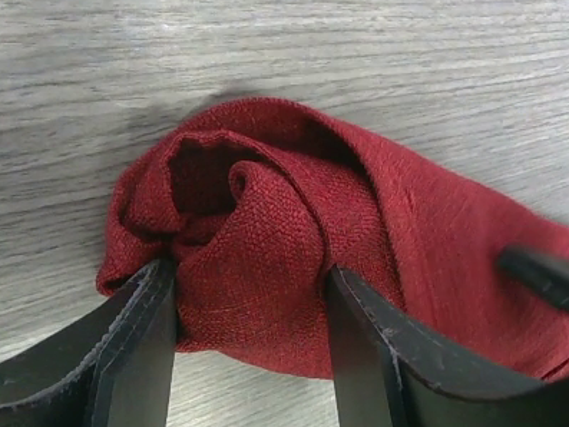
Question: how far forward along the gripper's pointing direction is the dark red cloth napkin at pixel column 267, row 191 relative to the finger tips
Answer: About 0.006m.

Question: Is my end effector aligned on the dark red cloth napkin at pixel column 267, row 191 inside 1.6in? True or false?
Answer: True

